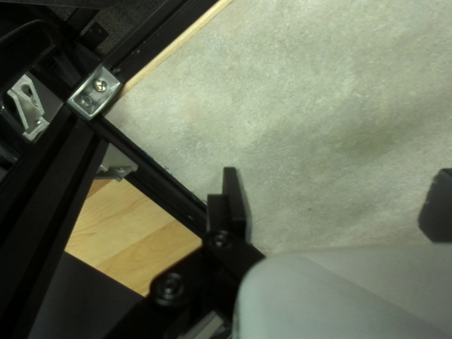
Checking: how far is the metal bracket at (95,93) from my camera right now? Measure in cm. 23.0 cm
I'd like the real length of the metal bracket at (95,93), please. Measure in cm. 3.4 cm
